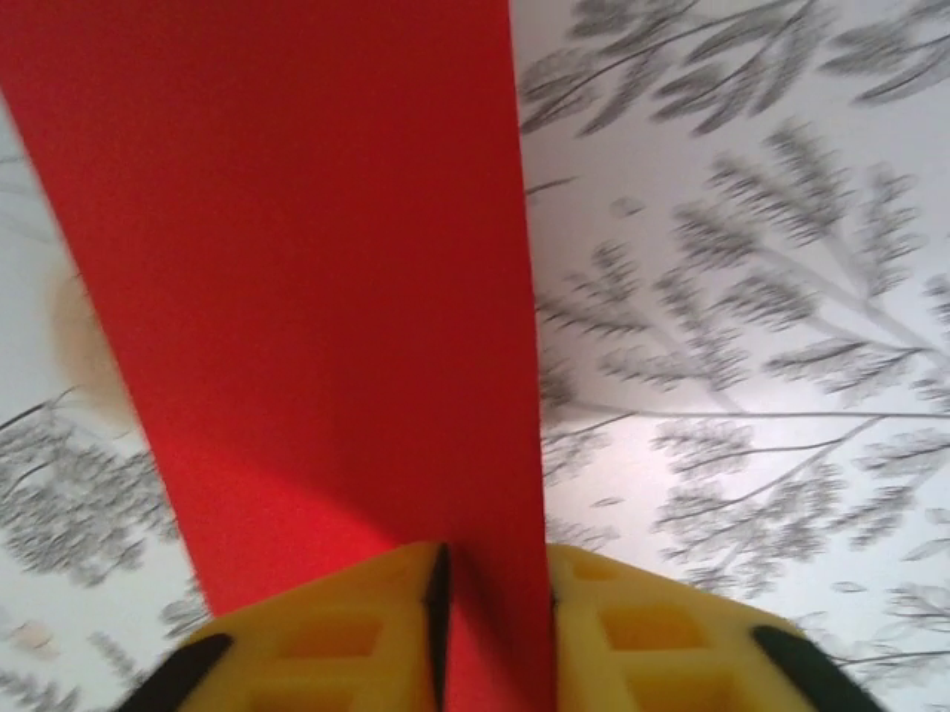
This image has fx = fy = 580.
tool tip to the red paper at pixel [297, 267]	6 cm
